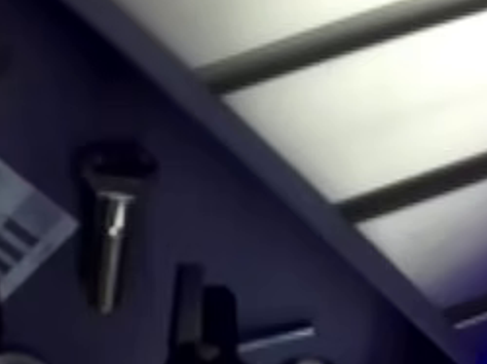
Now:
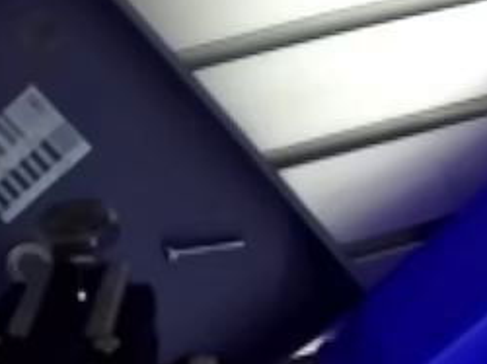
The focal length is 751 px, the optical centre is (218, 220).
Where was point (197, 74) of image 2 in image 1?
[229, 100]
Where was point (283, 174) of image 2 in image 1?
[366, 228]
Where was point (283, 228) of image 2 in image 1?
[365, 303]
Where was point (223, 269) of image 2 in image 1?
[283, 361]
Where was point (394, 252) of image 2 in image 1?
out of view
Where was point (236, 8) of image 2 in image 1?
out of view
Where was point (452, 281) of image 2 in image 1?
out of view
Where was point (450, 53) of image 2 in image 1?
out of view
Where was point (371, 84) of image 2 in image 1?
out of view
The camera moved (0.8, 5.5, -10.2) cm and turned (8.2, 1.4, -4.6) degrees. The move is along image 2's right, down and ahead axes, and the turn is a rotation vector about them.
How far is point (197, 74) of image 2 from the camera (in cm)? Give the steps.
In image 1: (229, 100)
Lens distortion: small
Without the rotation = (229, 100) rotated by (-8.2, -1.4, 4.6) degrees = (216, 209)
Parallax in y = 209 - 74 = 135 px
Pixels from centre = 209 - 220 = -11 px
Depth = (focal length * move down - pixels from centre * move ahead) / parallax = (751 * 5.5 - (-11) * (-10.2)) / 135 = (4130.5 - 112.2) / 135 = 4018.3 / 135 = 29.8 cm
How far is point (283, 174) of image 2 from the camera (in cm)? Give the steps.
In image 1: (366, 228)
Lens distortion: small
Without the rotation = (366, 228) rotated by (-8.2, -1.4, 4.6) degrees = (343, 347)
Parallax in y = 347 - 174 = 173 px
Pixels from centre = 347 - 220 = 127 px
Depth = (focal length * move down - pixels from centre * move ahead) / parallax = (751 * 5.5 - 127 * (-10.2)) / 173 = (4130.5 - (-1295.4)) / 173 = 5425.9 / 173 = 31.4 cm
